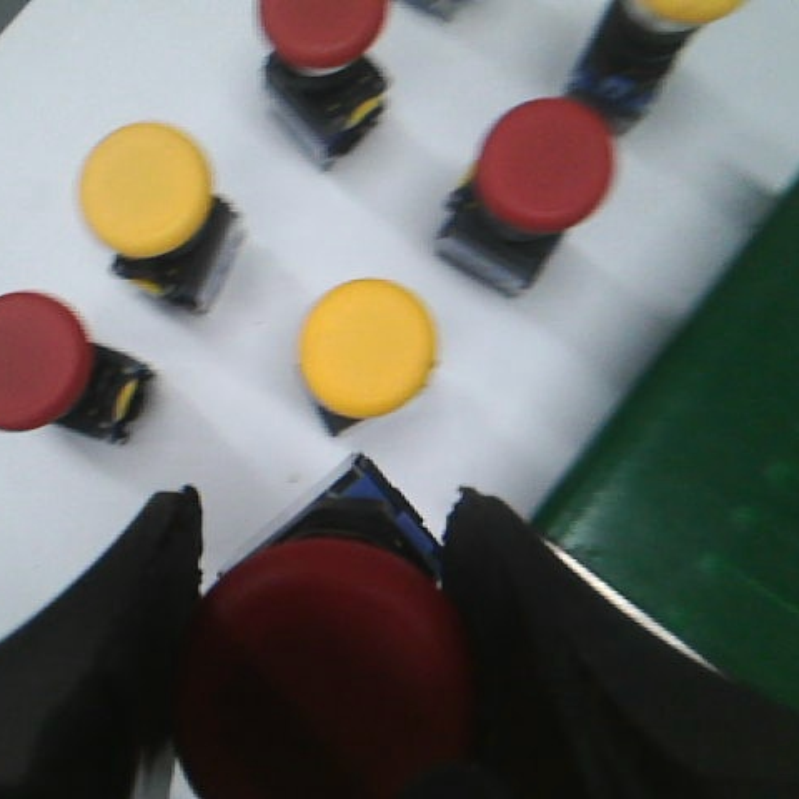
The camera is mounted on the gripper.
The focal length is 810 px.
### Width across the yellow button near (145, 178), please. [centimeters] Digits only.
3.6

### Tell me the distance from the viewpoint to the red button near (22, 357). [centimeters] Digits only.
22.2

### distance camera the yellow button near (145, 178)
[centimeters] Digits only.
22.9

